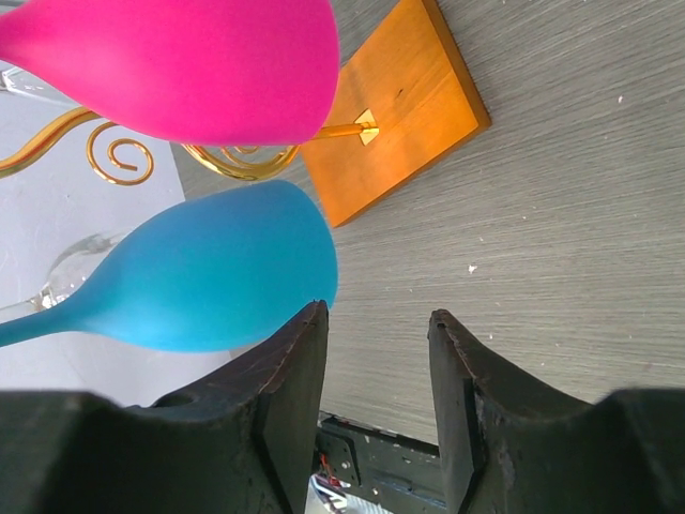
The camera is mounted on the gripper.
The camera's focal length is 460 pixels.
* **camera-to-pixel [170, 78] distance (metres):** 0.17
* **the desk at [657, 215] depth (from camera) (metres):** 0.27
* **pixel [407, 228] camera range (metres):** 0.44
* **distance camera to pixel [200, 79] (metres):** 0.18
